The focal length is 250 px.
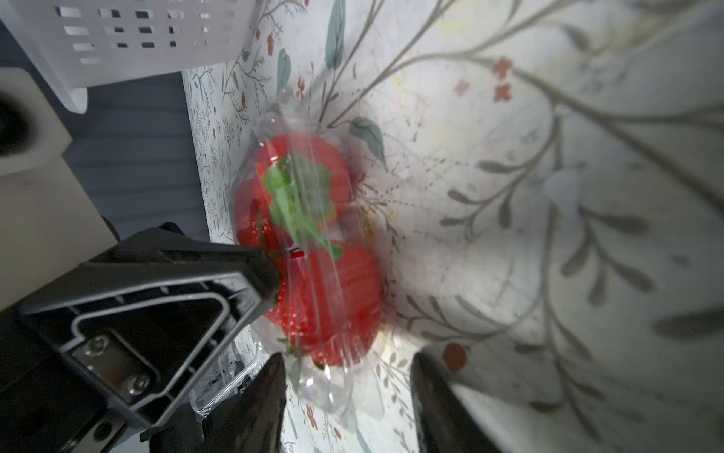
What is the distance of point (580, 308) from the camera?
53mm

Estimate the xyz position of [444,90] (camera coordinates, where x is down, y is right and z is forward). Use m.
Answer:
(-0.034, 0.026, 0.070)

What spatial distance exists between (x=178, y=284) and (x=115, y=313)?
0.030 meters

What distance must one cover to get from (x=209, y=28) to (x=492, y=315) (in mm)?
199

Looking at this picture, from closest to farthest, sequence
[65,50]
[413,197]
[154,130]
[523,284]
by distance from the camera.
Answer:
[523,284], [413,197], [65,50], [154,130]

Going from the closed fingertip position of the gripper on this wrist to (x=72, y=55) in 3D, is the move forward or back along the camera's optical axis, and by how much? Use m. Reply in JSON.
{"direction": "forward", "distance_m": 0.031}

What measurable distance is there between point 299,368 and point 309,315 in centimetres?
2.3

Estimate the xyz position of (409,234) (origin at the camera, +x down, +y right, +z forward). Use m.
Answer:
(0.004, 0.021, 0.089)

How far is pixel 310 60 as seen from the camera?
0.124 metres

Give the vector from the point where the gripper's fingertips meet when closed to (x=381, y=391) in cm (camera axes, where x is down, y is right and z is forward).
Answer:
(2.3, 1.4, 2.3)

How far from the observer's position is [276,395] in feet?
0.236

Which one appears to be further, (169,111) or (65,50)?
(169,111)

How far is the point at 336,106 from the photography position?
0.112 meters

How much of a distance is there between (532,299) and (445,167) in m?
0.038

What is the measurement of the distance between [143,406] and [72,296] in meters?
0.047

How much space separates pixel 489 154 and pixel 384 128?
0.128ft

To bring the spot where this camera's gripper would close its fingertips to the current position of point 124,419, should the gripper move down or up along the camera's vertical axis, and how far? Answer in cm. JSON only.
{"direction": "down", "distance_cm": 2.2}

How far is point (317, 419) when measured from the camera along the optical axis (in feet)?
0.639

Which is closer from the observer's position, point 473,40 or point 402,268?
point 473,40

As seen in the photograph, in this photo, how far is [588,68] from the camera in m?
0.047

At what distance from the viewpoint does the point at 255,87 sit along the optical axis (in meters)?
0.193

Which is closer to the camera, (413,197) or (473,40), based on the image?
(473,40)

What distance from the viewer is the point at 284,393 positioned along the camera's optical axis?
73 millimetres

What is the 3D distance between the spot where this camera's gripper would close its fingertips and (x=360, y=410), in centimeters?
6.1

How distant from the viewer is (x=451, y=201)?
0.243 feet

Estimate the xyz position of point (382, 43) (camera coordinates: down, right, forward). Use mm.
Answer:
(-56, 11, 86)

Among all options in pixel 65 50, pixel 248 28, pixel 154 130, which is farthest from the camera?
pixel 154 130
